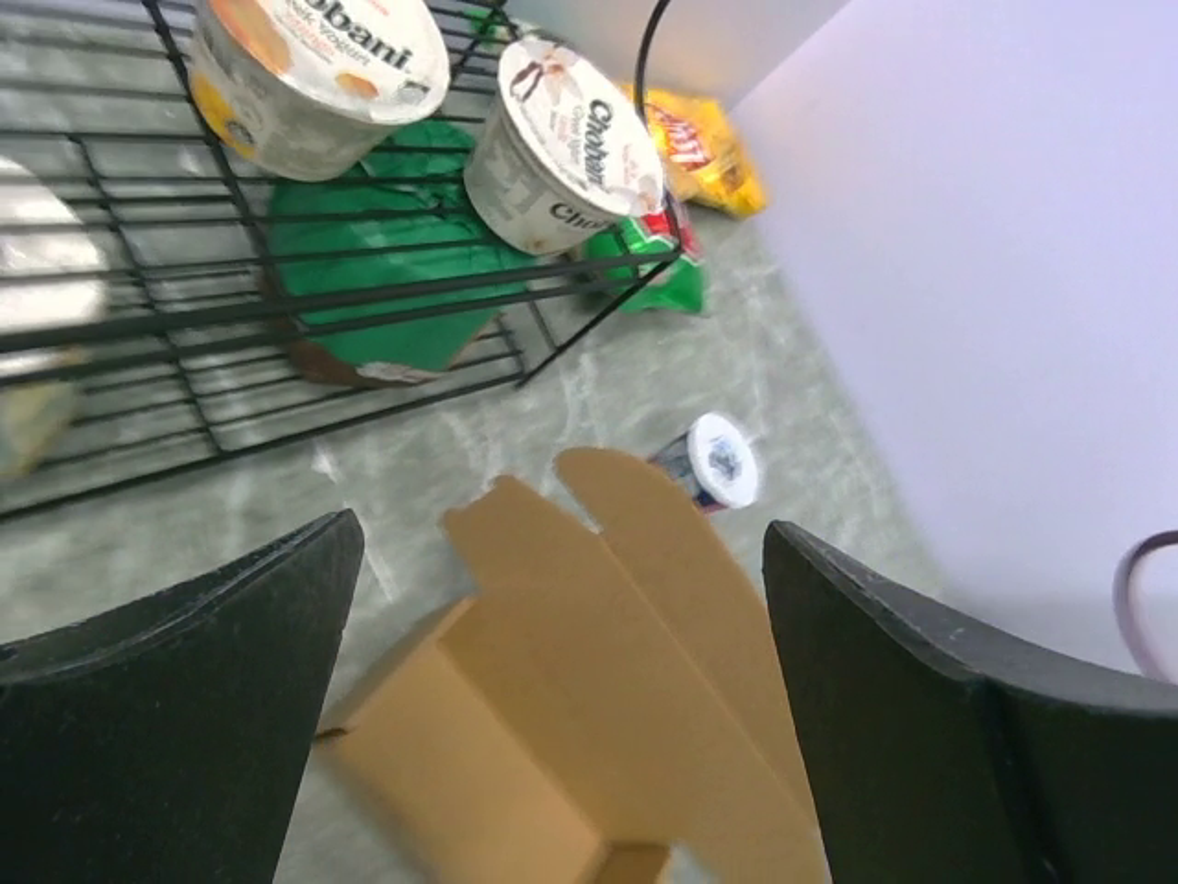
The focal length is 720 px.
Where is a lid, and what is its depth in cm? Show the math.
Location: (575, 118)
Opposite edges: (504, 51), (660, 207)
Size in the image = √((660 − 504)² + (207 − 51)²) = 221 px
Real size ≈ 9.6 cm
Distance from the camera = focal length × real size / size in the image = 720 × 9.6 / 221 = 31.3 cm
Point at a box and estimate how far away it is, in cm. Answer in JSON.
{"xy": [582, 719], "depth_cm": 37.4}
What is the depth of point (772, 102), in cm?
82.5
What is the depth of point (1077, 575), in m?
0.74
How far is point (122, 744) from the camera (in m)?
0.07
